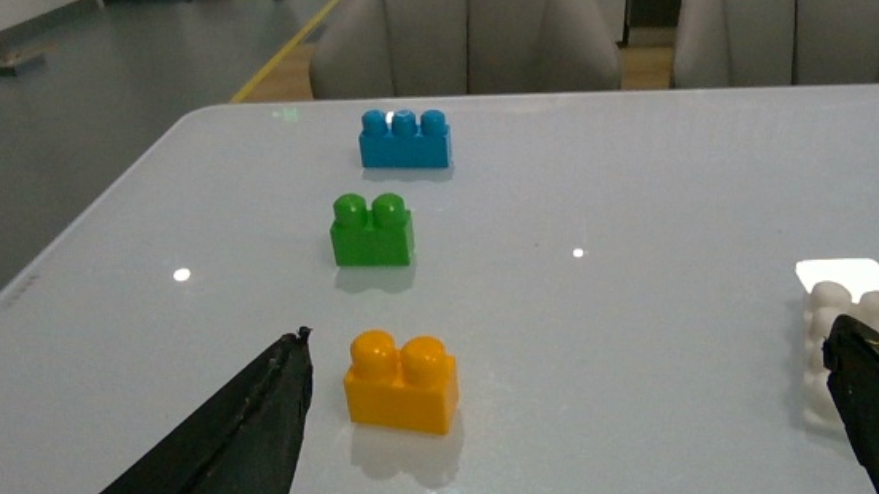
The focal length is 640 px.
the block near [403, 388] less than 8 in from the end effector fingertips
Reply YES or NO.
NO
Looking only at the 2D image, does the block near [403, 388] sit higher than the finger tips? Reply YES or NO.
NO
